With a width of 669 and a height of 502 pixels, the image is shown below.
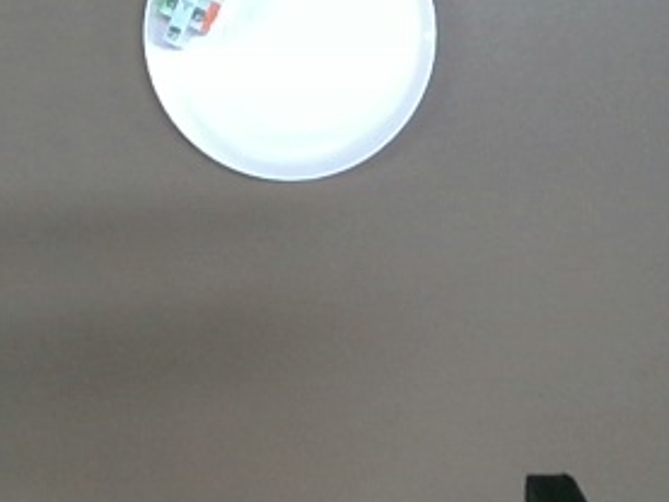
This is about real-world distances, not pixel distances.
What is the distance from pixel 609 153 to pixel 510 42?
9.9 centimetres

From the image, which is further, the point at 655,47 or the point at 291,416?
the point at 291,416

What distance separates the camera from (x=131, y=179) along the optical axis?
0.615 m

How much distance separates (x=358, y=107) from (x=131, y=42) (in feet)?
0.506

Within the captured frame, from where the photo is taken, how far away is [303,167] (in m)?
0.601

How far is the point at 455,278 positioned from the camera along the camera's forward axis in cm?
63.2

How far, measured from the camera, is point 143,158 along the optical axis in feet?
2.009

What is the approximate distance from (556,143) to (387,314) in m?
0.160

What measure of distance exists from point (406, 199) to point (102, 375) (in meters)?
0.238

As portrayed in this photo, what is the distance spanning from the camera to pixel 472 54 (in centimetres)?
60.2

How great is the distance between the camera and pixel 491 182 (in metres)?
0.619

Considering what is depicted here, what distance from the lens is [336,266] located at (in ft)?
2.064

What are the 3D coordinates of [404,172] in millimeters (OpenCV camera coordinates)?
(46, -53, 617)

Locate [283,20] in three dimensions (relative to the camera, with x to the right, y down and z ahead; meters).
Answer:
(-0.033, -0.150, 0.594)

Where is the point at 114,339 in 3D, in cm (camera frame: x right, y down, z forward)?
(-14.9, 5.9, 63.7)

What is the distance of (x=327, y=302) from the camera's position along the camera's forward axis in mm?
634

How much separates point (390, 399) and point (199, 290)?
149mm

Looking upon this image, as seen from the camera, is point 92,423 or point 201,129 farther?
point 92,423

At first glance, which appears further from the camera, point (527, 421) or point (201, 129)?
point (527, 421)

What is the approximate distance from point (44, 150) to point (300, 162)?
0.170m

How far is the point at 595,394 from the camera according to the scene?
0.650 metres
